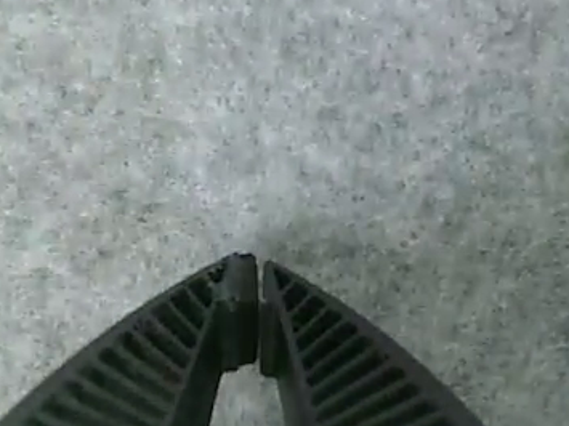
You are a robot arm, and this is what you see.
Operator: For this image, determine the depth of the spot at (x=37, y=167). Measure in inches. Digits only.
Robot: 5.4
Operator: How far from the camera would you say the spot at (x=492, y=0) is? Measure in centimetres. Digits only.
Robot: 13.3
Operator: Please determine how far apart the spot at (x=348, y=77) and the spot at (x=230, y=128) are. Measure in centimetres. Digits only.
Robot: 2.4
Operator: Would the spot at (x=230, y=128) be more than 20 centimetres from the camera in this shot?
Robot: No.
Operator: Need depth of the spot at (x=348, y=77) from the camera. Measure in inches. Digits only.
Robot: 5.3
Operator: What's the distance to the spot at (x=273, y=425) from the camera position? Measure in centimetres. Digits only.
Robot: 13.5
